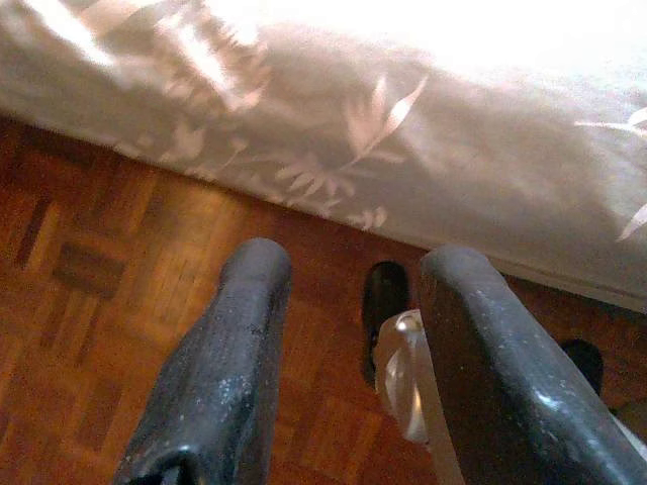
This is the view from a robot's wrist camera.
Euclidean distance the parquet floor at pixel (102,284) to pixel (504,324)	75.1cm
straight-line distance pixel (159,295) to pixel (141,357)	11.2cm
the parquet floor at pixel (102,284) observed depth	69.5cm
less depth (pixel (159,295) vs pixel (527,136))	Pixel (527,136)
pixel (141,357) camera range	69.3cm
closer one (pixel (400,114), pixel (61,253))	Pixel (400,114)
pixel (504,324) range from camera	6.7cm
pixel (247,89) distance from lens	25.7cm
